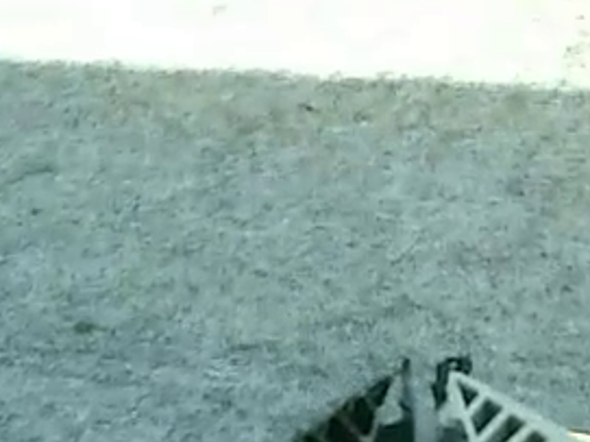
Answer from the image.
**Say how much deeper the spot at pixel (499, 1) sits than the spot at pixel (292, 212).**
Approx. 0.043m

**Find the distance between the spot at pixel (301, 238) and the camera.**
Approx. 0.273m

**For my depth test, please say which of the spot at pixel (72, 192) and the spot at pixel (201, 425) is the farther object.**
The spot at pixel (72, 192)

